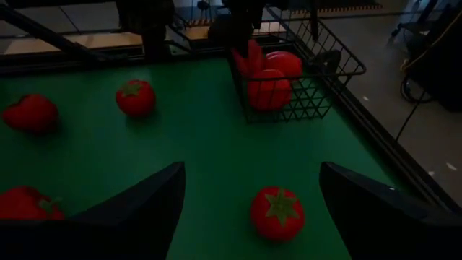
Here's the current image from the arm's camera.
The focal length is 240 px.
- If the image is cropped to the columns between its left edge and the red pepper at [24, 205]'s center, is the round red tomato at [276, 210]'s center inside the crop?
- no
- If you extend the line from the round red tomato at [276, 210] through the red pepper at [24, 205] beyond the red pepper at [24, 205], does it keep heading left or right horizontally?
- left
